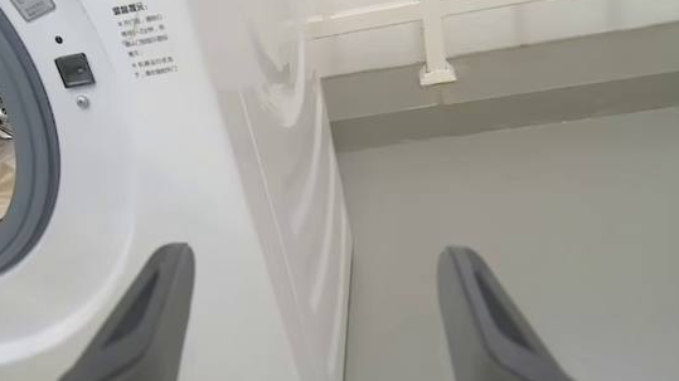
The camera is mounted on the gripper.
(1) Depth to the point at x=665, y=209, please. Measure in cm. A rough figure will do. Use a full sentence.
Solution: The point at x=665, y=209 sits 91 cm from the camera.
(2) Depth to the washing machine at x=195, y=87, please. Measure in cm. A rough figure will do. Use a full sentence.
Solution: The washing machine at x=195, y=87 sits 38 cm from the camera.
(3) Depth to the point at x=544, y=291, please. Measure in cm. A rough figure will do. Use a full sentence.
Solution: The point at x=544, y=291 sits 80 cm from the camera.
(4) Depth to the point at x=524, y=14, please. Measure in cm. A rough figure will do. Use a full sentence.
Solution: The point at x=524, y=14 sits 134 cm from the camera.
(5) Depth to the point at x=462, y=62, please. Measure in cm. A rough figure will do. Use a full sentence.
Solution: The point at x=462, y=62 sits 137 cm from the camera.
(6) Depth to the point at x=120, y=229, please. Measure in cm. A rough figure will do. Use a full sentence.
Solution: The point at x=120, y=229 sits 46 cm from the camera.
